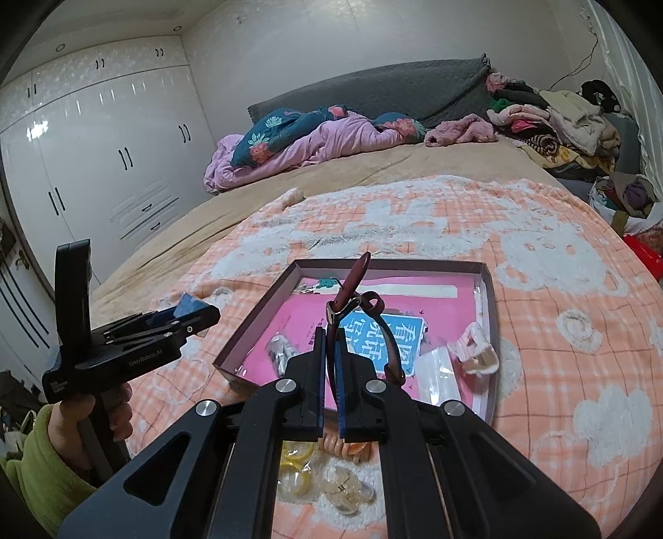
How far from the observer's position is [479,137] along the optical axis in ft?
3.436

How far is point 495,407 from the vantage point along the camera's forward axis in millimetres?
180

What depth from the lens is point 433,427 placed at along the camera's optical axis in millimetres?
64

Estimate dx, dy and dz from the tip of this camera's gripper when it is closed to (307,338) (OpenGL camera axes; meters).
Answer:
(-0.030, -0.050, -0.197)

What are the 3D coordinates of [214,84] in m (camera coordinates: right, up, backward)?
(-1.300, 2.118, -2.068)

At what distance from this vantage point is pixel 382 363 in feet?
0.869

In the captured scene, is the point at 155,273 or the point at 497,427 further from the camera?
the point at 155,273

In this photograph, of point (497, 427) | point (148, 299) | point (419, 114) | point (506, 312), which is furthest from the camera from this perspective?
point (419, 114)

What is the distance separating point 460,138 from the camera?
112.2 centimetres

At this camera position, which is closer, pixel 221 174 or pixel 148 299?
pixel 148 299

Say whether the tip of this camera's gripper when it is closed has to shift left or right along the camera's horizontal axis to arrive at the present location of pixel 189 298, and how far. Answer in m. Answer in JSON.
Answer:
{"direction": "left", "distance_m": 0.139}

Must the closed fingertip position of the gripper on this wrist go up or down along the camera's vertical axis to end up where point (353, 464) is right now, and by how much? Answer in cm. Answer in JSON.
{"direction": "down", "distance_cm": 14.3}

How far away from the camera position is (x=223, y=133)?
2.450 metres

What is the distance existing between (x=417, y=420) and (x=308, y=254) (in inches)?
18.13

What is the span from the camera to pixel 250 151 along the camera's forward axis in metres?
1.398

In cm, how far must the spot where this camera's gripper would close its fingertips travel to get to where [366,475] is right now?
15.8

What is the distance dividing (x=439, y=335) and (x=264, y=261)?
15.32 inches

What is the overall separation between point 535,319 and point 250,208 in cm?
102.4

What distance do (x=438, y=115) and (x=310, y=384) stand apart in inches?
80.80

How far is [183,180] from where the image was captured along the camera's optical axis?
2245 millimetres

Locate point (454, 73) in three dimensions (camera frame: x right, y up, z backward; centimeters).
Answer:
(94.0, 149.7, -129.7)

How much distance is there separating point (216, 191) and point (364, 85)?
1.421 meters

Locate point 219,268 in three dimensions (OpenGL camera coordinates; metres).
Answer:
(-0.269, 0.009, -0.584)

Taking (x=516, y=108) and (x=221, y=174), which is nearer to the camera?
(x=516, y=108)

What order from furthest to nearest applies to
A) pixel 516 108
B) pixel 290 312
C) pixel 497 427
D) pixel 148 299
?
pixel 516 108 → pixel 148 299 → pixel 290 312 → pixel 497 427

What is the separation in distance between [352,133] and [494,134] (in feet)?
2.736

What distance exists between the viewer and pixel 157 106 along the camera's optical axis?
175.1 cm
